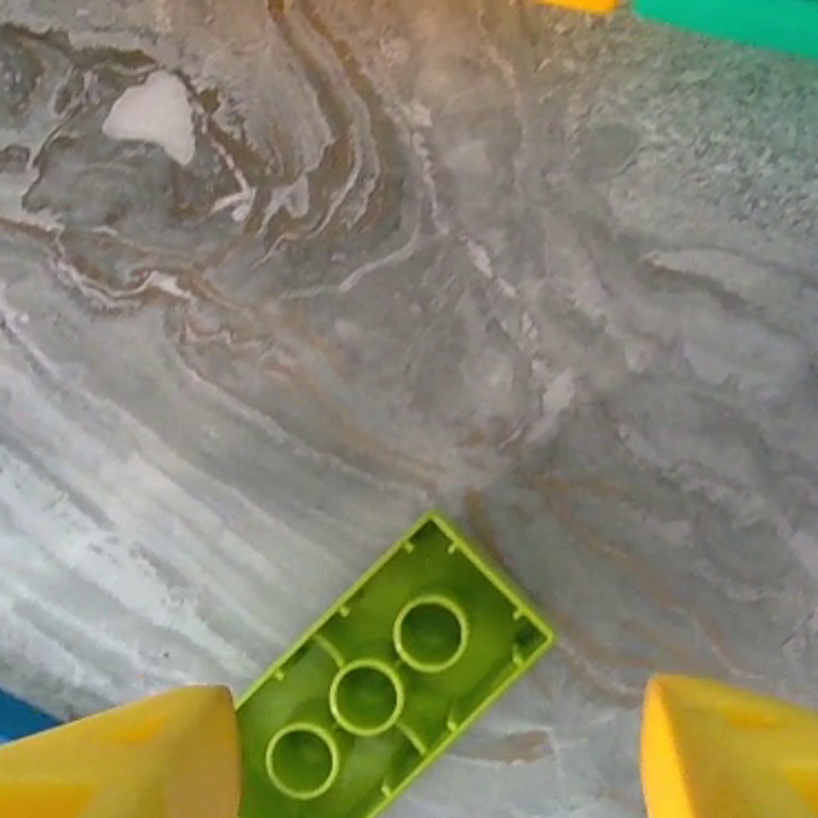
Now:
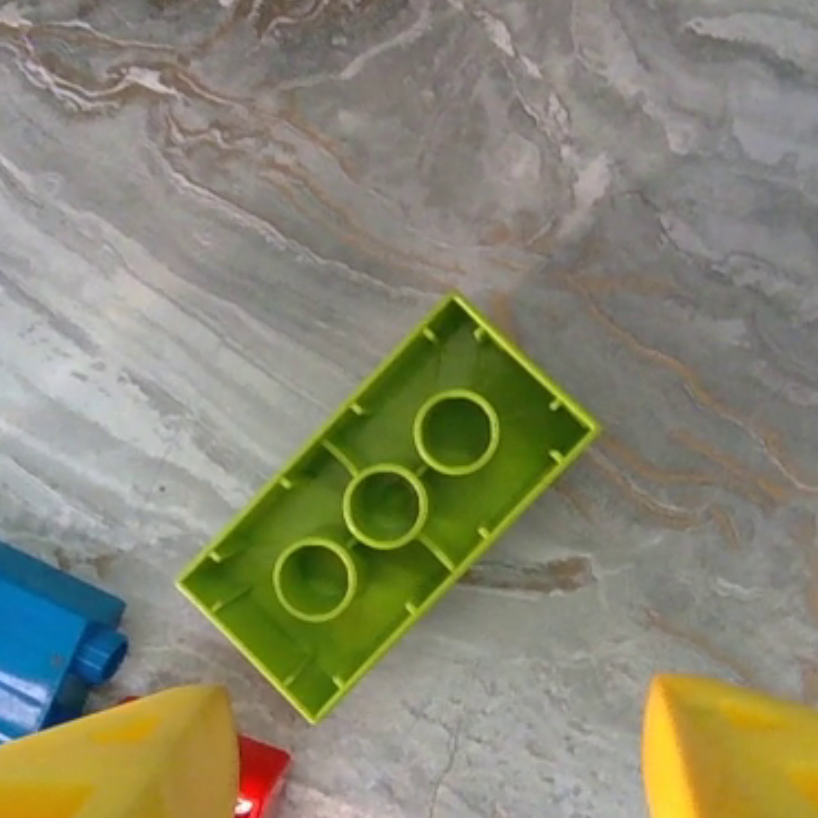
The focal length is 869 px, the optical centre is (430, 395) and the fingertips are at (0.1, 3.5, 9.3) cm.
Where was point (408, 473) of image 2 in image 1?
[387, 668]
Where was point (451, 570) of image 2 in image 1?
[424, 755]
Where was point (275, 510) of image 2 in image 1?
[269, 693]
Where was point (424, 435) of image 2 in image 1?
[402, 635]
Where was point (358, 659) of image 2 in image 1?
out of view
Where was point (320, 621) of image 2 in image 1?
[306, 798]
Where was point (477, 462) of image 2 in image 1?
[448, 660]
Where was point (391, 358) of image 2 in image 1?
[376, 566]
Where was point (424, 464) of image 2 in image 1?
[401, 660]
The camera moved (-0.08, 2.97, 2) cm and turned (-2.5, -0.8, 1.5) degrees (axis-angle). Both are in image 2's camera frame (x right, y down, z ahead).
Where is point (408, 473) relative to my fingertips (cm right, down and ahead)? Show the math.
In image 1: (387, 668)
Lens distortion: small
With the camera's turn undone = (387, 668) rotated by (2.5, 0.8, -1.5) degrees = (406, 628)
Parallax in y = 628 - 473 = 155 px
Pixels from centre = 628 - 395 = 233 px
Depth = (focal length · move down - pixels from centre · move ahead) / parallax = (869 · 2.97 - 233 · 2) / 155 = (2580.93 - 466) / 155 = 2114.93 / 155 = 13.6 cm
Right of the camera = (x - centre x) · depth / focal length = (408 - 430) · 13.6 / 869 = -0.3 cm
Down from the camera = (y - centre y) · depth / focal length = (473 - 395) · 13.6 / 869 = 1.2 cm
From the fingertips = (right, down, depth) - fingertips = (-0.3, 1.2, 13.6) - (0.1, 3.5, 9.3) = (-0.4, -2.3, 4.3) cm
Between the fingers? no
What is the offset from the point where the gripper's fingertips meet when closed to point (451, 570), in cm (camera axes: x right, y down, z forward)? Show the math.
In image 1: (424, 755)
Lens distortion: small
With the camera's turn undone = (424, 755) rotated by (2.5, 0.8, -1.5) degrees = (445, 711)
Parallax in y = 711 - 570 = 141 px
Pixels from centre = 711 - 395 = 316 px
Depth = (focal length · move down - pixels from centre · move ahead) / parallax = (869 · 2.97 - 316 · 2) / 141 = (2580.93 - 632) / 141 = 1948.93 / 141 = 13.8 cm
Right of the camera = (x - centre x) · depth / focal length = (451 - 430) · 13.8 / 869 = 0.3 cm
Down from the camera = (y - centre y) · depth / focal length = (570 - 395) · 13.8 / 869 = 2.8 cm
From the fingertips = (right, down, depth) - fingertips = (0.3, 2.8, 13.8) - (0.1, 3.5, 9.3) = (0.2, -0.7, 4.5) cm
Between the fingers? no
